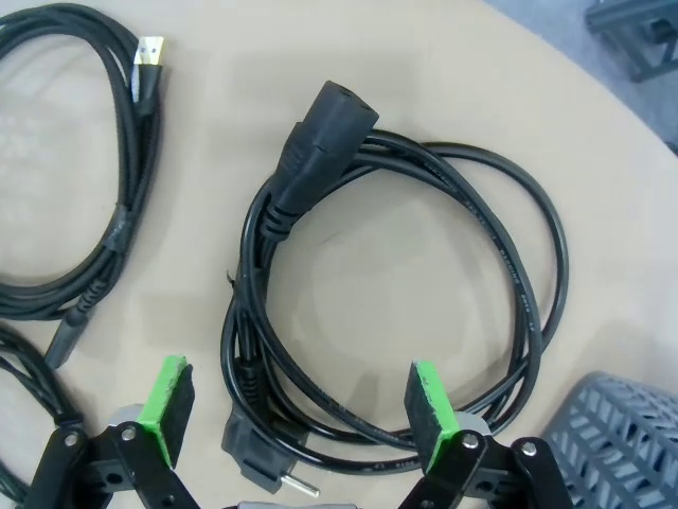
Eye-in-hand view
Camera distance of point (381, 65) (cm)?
14.6 centimeters
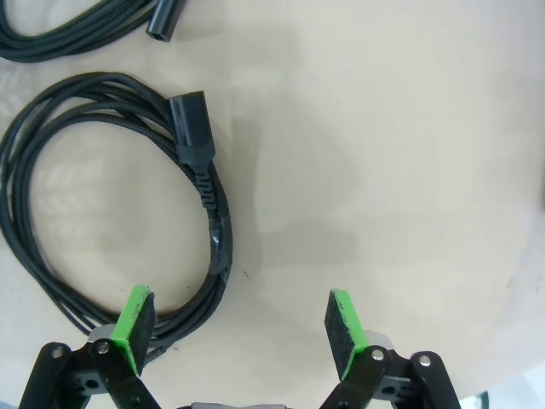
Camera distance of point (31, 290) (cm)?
18.1 centimeters
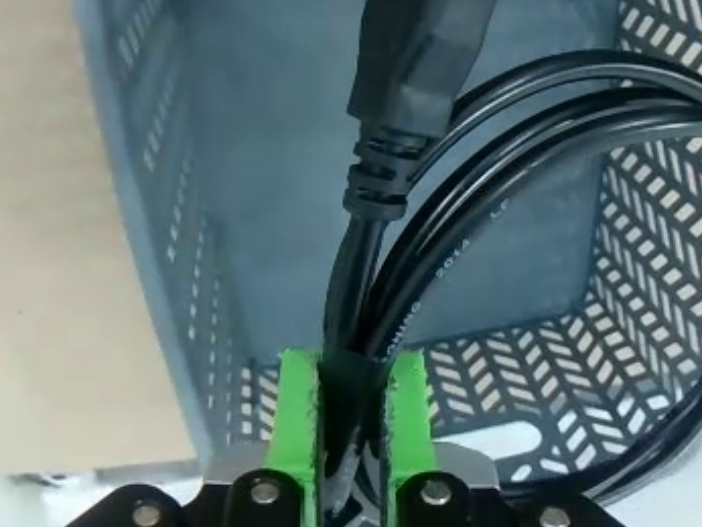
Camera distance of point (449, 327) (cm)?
41.3 centimeters
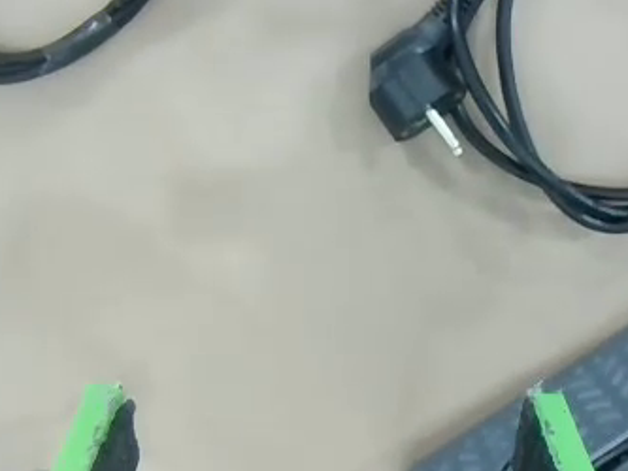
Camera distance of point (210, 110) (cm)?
29.6 centimeters
